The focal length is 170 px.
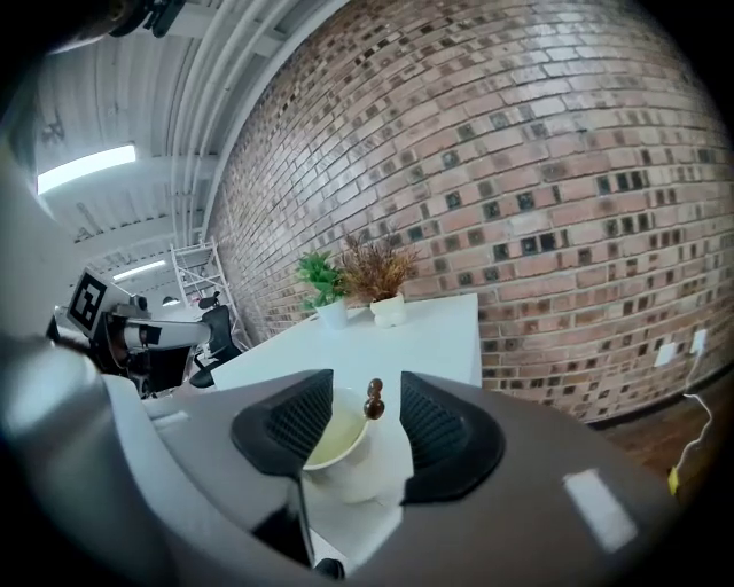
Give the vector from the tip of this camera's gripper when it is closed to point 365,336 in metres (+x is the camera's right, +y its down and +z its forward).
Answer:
(-0.003, 0.079, 0.363)

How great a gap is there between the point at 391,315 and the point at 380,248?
11.12 inches

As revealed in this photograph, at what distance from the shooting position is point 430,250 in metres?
0.533

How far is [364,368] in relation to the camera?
0.327 meters

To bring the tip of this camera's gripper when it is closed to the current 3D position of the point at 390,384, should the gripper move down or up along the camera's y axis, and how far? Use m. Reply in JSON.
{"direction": "down", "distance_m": 0.103}

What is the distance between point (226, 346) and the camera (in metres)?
1.375

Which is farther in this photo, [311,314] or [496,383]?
[311,314]

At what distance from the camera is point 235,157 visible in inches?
41.82

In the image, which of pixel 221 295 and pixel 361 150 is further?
pixel 221 295

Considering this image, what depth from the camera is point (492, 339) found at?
0.498 metres

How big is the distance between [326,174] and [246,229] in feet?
3.344

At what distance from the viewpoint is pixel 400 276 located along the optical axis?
17.19 inches

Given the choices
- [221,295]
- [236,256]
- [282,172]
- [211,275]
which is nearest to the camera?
[282,172]

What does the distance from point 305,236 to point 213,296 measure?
153.0cm

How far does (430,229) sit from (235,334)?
107.61 inches

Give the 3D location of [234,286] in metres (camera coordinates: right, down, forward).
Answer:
(-1.686, -0.035, 1.857)

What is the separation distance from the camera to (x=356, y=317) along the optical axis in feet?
2.179

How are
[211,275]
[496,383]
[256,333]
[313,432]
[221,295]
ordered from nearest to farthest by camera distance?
1. [313,432]
2. [496,383]
3. [256,333]
4. [221,295]
5. [211,275]

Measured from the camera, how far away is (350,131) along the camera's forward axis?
1.727 ft

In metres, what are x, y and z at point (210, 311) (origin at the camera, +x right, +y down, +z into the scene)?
(-1.752, 0.248, 1.514)

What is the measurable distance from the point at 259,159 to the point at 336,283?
1076 mm

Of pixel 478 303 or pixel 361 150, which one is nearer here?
pixel 478 303

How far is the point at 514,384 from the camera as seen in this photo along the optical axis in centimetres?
48.1

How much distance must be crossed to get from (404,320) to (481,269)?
0.913ft

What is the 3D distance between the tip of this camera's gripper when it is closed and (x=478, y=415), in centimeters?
7.4

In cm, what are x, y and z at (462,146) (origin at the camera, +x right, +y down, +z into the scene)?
(26.6, -40.5, 37.2)

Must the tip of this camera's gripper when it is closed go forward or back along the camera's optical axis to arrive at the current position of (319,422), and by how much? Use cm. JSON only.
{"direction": "back", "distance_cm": 3.1}
